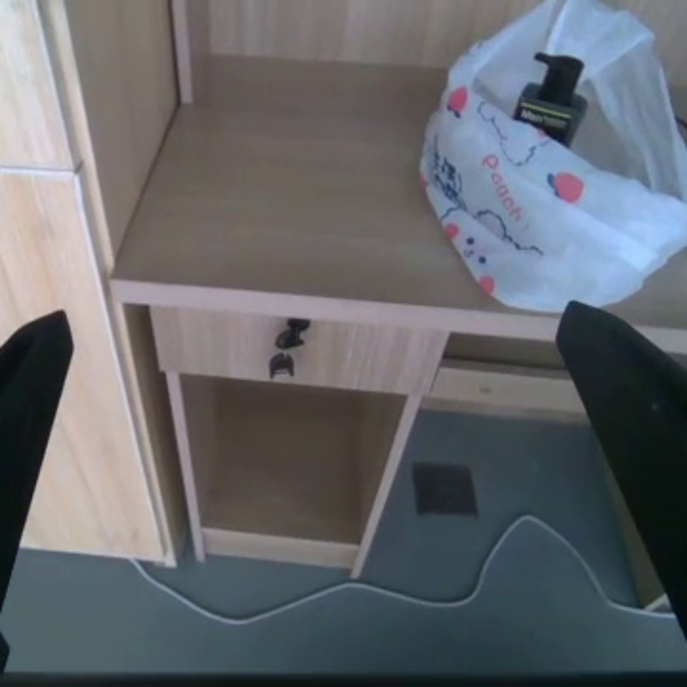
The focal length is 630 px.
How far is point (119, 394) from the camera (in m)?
0.654
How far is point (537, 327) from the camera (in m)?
0.528
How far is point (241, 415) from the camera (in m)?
1.060
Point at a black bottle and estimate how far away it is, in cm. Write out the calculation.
Position in the image: (552, 107)
Opposite edges: (528, 86), (587, 108)
Span in pixels = sqrt((587 - 528)**2 + (108 - 86)**2) = 63 px
Real span ~ 5.7 cm
Depth = focal length * real span / span in pixels = 630 * 5.7 / 63 = 57.0 cm
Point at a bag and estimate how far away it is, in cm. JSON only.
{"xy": [565, 220], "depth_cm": 48.9}
